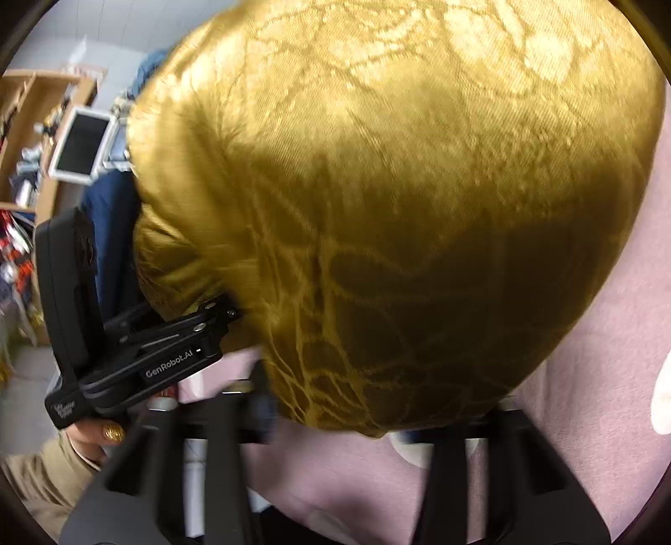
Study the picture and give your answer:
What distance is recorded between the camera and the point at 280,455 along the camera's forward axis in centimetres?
23.3

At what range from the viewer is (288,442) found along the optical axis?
0.741ft

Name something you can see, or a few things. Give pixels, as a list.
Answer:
- tablet (80, 147)
- gold garment (420, 210)

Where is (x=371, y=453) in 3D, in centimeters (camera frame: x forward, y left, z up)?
(16.5, -3.0, -14.2)

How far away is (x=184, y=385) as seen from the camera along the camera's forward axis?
428 millimetres

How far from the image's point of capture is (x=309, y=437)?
208mm

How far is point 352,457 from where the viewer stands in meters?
0.173

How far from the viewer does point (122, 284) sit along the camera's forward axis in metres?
0.335

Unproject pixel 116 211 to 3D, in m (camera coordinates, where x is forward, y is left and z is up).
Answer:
(0.290, 0.342, 0.096)

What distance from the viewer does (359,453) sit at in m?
0.171

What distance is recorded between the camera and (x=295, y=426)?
0.222 metres
